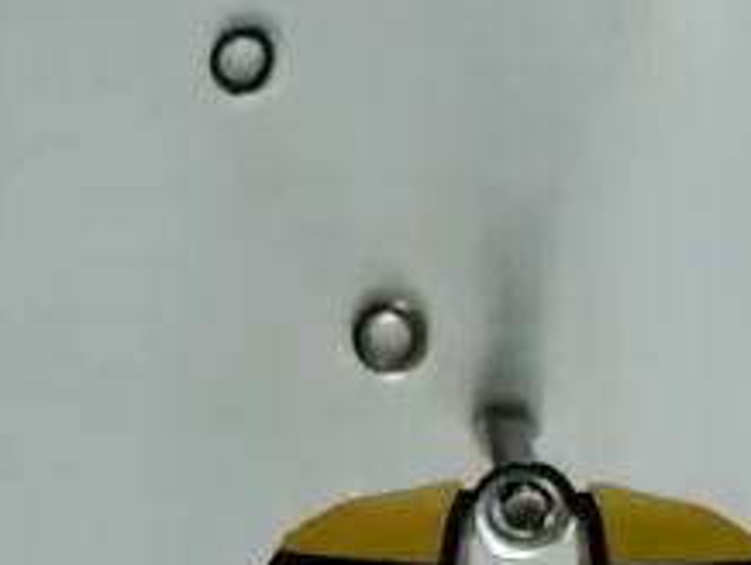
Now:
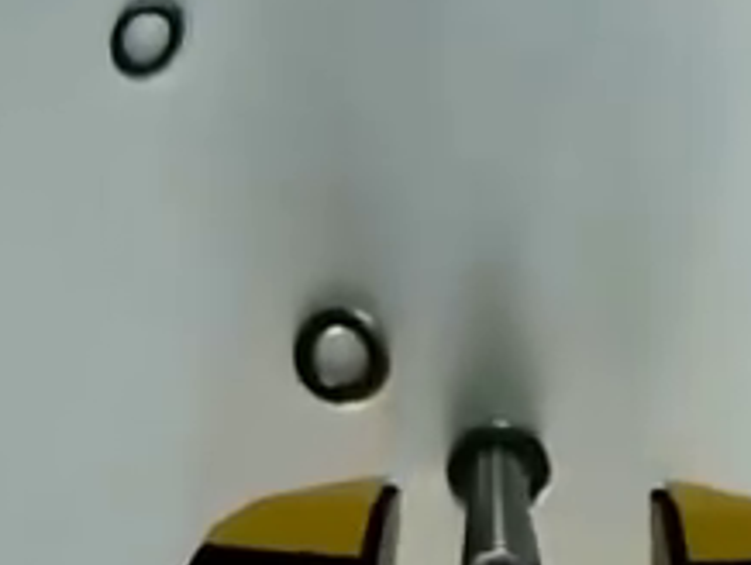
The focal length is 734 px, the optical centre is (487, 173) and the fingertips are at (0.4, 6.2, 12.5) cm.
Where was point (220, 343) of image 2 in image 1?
[287, 322]
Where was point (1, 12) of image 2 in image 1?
[97, 15]
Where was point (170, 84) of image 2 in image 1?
[258, 102]
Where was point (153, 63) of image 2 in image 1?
[246, 82]
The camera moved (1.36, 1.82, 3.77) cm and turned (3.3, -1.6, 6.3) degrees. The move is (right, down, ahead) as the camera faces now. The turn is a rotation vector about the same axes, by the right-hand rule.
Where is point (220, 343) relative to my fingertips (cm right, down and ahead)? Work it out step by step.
In image 1: (287, 322)
Lens distortion: too large to triangulate
Estimated depth ≈ 13.9 cm
Right of the camera ≈ -5.4 cm
Down from the camera ≈ 3.4 cm
Offset = (right, down, depth) - fingertips = (-5.4, 3.4, 13.9) - (0.4, 6.2, 12.5) = (-5.8, -2.8, 1.4) cm
Would closing now pinch that exact spot? no
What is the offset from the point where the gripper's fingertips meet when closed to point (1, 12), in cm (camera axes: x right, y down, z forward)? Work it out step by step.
In image 1: (97, 15)
Lens distortion: too large to triangulate
Estimated depth ≈ 15.1 cm
Right of the camera ≈ -12.1 cm
Down from the camera ≈ -4.0 cm
Offset = (right, down, depth) - fingertips = (-12.1, -4.0, 15.1) - (0.4, 6.2, 12.5) = (-12.5, -10.2, 2.6) cm
Would closing now pinch that exact spot? no
